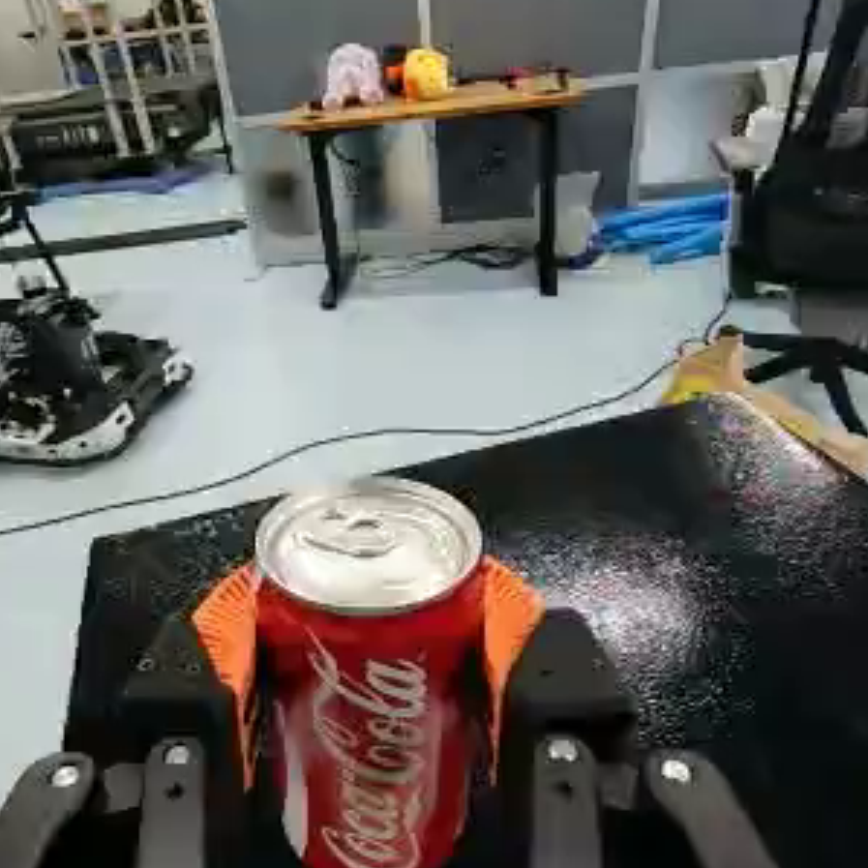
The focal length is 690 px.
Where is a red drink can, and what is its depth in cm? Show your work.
Location: (378, 802)
Edge pixels: (274, 683), (465, 683)
Size in pixels = 465 - 274 = 191 px
True size ≈ 4.2 cm
Depth = focal length · true size / size in pixels = 690 · 4.2 / 191 = 15.2 cm
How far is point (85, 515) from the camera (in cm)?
183.5
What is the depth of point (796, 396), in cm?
188.8
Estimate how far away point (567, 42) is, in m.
2.630
